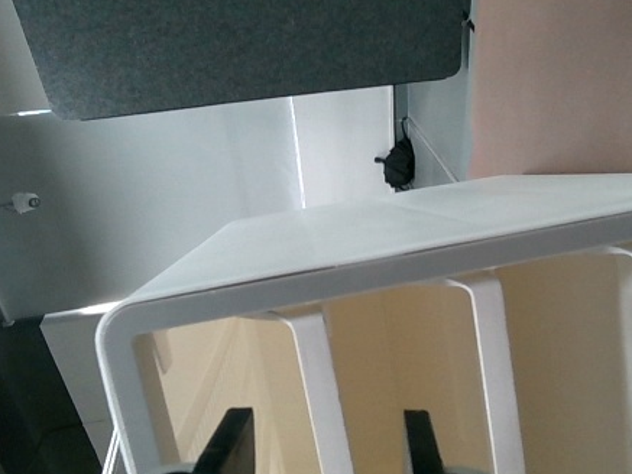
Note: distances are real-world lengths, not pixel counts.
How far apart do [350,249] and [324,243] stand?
0.119ft

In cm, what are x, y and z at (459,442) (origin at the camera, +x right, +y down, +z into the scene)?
(6.3, 9.1, 24.1)

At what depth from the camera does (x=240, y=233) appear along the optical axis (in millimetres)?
388

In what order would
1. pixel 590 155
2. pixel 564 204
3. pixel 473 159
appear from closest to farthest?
pixel 564 204 → pixel 590 155 → pixel 473 159

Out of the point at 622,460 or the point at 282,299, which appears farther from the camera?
the point at 622,460

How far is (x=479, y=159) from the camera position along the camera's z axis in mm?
652

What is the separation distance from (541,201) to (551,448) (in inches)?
4.53

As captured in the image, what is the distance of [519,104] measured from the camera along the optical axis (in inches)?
20.48

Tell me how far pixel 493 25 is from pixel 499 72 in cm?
5.0

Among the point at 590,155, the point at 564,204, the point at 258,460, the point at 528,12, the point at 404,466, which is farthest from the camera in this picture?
the point at 528,12

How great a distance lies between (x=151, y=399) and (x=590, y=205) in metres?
0.184

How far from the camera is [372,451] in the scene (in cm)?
26.9

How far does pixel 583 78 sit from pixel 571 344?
0.252 m

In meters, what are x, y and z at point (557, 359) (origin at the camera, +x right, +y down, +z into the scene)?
(0.105, 0.053, 0.235)

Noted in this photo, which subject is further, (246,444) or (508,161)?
(508,161)

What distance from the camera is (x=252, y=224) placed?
0.441m

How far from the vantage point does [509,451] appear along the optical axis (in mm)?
211

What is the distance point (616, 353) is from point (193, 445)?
0.190 meters

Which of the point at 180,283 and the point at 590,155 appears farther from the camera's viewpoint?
the point at 590,155

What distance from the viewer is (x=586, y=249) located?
0.198m

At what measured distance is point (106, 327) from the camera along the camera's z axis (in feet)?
0.625

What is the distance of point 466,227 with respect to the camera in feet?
0.721

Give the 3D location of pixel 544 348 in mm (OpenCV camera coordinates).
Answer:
(97, 48, 231)
